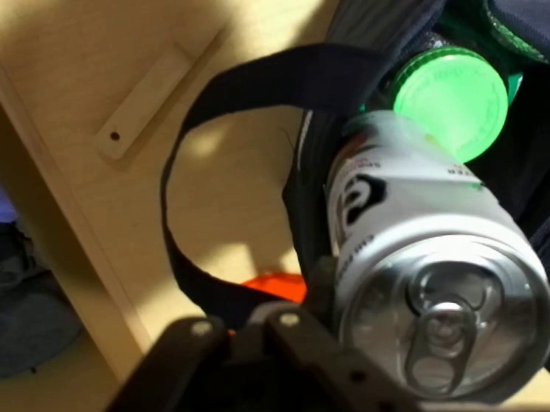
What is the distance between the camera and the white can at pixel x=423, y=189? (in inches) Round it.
6 inches
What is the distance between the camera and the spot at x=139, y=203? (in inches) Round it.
20 inches
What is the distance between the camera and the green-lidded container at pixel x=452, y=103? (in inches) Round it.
10 inches
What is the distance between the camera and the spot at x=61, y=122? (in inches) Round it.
19 inches
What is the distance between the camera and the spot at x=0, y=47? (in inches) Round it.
18 inches
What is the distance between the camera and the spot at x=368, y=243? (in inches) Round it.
5 inches
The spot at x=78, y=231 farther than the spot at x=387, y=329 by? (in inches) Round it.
15 inches
